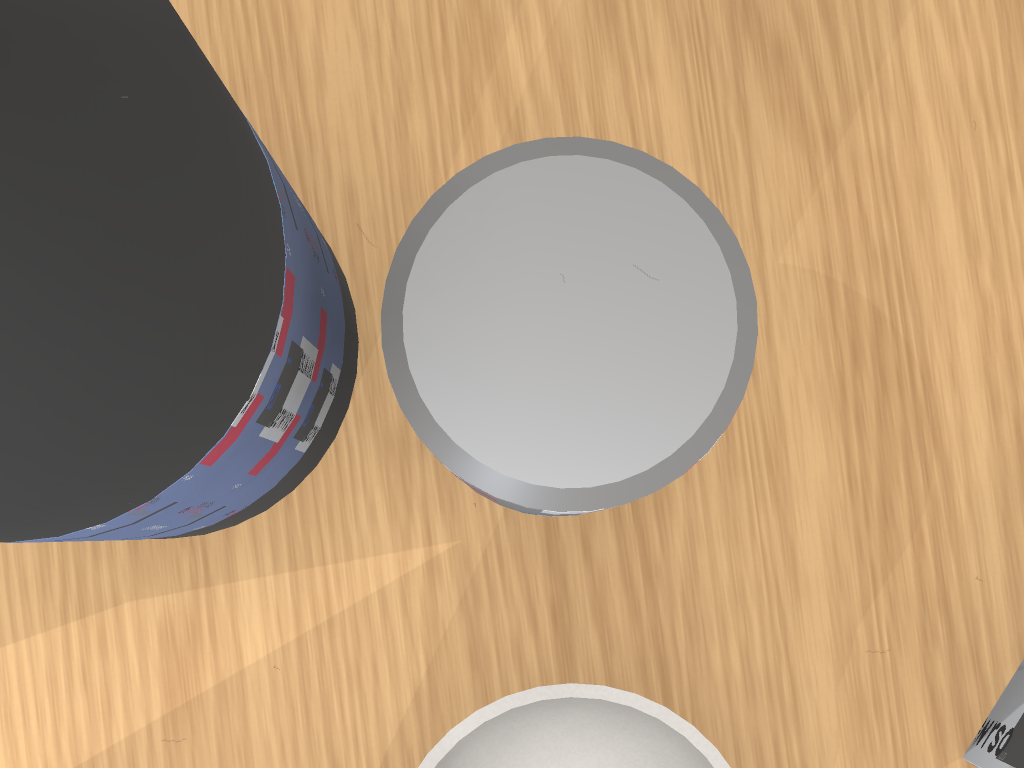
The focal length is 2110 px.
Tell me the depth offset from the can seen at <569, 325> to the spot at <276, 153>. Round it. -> 13 cm
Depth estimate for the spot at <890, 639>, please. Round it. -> 48 cm
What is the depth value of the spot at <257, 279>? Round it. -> 30 cm
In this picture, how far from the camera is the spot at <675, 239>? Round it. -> 37 cm
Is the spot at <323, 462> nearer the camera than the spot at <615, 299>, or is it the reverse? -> the spot at <615, 299>
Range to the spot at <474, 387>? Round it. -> 36 cm
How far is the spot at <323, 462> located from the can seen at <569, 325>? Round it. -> 13 cm
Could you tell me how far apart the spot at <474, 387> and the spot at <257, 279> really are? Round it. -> 7 cm
